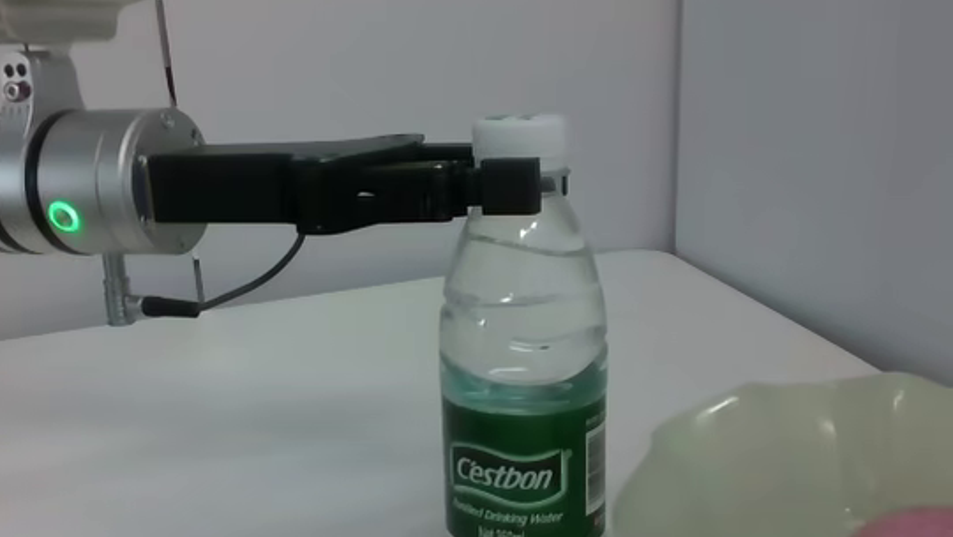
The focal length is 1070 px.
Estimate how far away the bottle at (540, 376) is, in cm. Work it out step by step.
Physical size ≈ 5.5 cm
Endpoints: (442, 376), (606, 376)
Size in the image = 606 - 442 = 164 px
Depth = focal length · physical size / size in the image = 1070 · 5.5 / 164 = 35.9 cm
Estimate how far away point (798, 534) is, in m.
0.450
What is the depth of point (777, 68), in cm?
68.4
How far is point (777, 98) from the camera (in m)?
0.689
